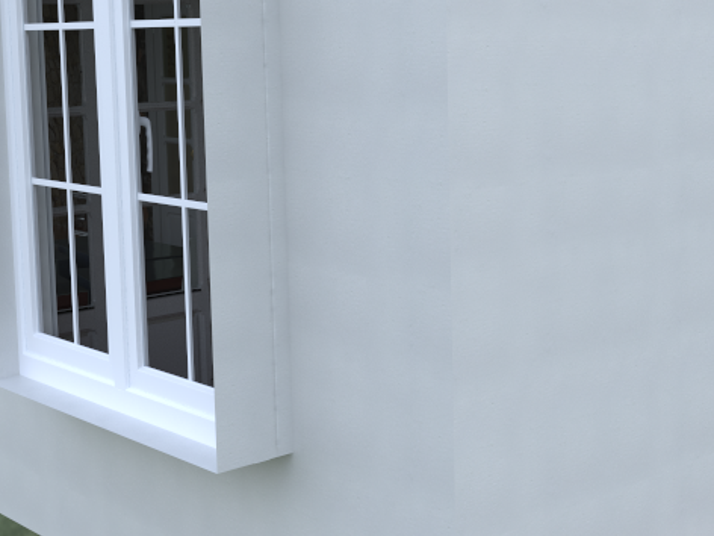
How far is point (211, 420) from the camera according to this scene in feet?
13.5

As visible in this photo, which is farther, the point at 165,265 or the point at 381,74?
the point at 165,265

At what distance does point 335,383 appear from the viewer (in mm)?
3840

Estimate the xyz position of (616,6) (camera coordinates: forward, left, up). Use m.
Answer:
(3.69, -0.73, 0.73)

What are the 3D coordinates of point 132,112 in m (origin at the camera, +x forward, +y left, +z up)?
(4.32, 0.71, 0.49)

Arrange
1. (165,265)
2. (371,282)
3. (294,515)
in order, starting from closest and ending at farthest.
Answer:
(371,282) → (294,515) → (165,265)

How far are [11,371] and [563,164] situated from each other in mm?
2431

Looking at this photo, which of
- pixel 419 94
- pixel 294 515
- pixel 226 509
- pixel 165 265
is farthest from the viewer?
pixel 165 265

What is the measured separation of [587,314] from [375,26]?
1.01 meters

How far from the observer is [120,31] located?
4.29 meters

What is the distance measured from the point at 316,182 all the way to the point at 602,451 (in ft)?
3.71

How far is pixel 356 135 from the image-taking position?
363 centimetres

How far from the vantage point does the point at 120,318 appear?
4.48 metres

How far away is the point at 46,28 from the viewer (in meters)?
4.71

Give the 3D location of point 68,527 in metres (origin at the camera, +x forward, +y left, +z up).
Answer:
(5.26, 1.08, -0.97)

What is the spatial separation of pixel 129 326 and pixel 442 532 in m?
1.41

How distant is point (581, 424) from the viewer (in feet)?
12.4

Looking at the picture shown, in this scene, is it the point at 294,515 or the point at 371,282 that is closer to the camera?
the point at 371,282

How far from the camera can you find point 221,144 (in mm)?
3755

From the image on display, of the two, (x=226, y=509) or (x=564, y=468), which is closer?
(x=564, y=468)

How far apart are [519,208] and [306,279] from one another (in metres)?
0.70

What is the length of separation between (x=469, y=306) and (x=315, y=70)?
32.0 inches

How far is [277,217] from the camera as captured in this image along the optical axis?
3.90m
